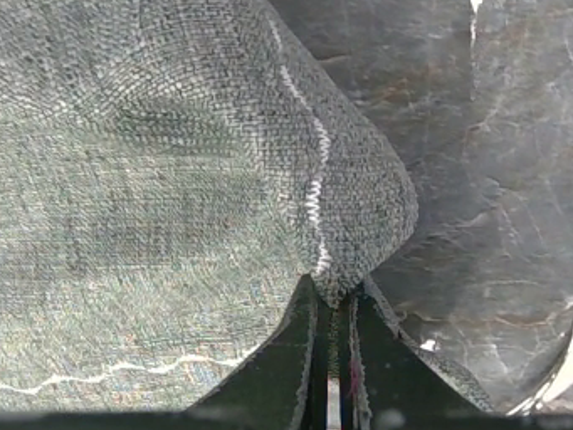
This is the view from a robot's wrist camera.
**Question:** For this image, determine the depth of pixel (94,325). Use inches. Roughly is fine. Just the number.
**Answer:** 8

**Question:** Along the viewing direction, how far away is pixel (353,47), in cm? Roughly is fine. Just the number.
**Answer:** 15

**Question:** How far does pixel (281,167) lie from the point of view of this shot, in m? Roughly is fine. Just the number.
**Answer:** 0.15

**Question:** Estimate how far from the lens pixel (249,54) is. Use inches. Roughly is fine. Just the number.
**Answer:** 6

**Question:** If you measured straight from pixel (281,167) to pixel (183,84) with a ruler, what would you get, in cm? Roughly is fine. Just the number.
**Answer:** 3

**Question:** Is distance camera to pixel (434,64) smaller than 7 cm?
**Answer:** No.

